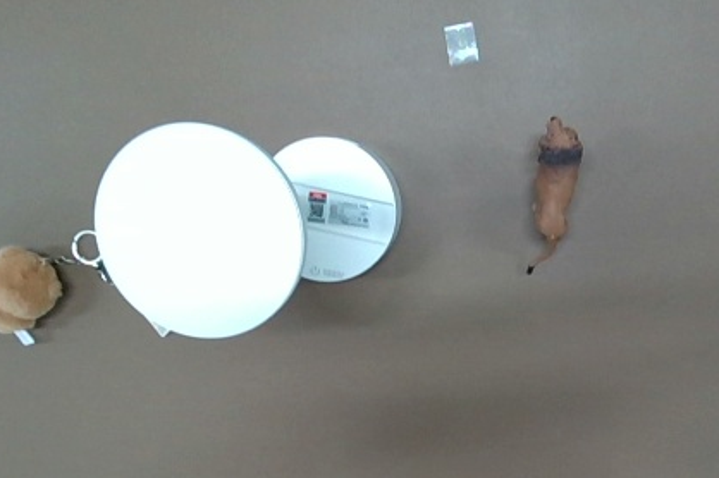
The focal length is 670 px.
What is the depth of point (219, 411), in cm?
62.4
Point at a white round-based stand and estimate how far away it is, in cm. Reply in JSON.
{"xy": [350, 200], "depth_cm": 54.5}
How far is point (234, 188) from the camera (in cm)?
35.3
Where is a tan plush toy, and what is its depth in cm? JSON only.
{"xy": [12, 291], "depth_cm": 56.5}
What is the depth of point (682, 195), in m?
0.56
